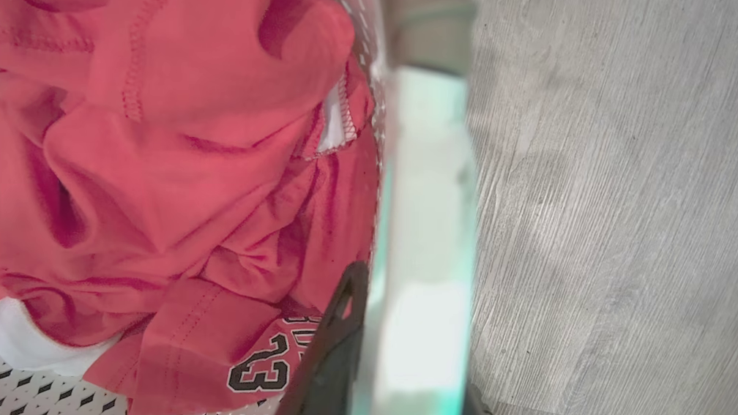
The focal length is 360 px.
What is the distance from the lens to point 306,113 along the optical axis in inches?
5.60

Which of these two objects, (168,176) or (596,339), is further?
(596,339)

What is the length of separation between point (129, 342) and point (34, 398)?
0.054 m

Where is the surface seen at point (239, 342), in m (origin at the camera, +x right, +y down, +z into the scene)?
(-0.064, 0.067, 0.177)

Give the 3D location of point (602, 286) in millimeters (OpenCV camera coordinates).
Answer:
(247, 84, 374)

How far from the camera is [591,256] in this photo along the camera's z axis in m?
0.370

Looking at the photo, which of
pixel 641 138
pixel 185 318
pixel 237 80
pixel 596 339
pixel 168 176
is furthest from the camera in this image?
pixel 596 339

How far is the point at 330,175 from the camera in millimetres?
182

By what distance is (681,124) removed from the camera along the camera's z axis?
342mm

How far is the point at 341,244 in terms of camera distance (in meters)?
0.187

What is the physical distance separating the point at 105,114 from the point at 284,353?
132 mm

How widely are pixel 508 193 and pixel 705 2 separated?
259 mm

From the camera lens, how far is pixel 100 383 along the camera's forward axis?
0.580 ft

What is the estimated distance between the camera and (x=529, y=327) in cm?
39.0

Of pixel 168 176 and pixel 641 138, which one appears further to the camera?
pixel 641 138

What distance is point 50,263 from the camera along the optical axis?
162 millimetres

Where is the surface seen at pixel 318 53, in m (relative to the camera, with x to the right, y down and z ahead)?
(-0.018, -0.056, 0.130)

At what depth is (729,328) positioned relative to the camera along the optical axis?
366 millimetres

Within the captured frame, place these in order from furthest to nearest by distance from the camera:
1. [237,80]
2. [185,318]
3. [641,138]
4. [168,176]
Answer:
[641,138] → [185,318] → [168,176] → [237,80]

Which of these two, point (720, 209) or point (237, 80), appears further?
point (720, 209)

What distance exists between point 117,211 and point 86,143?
32 mm

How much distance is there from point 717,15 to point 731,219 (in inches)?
7.95

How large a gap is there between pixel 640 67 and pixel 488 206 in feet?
0.645
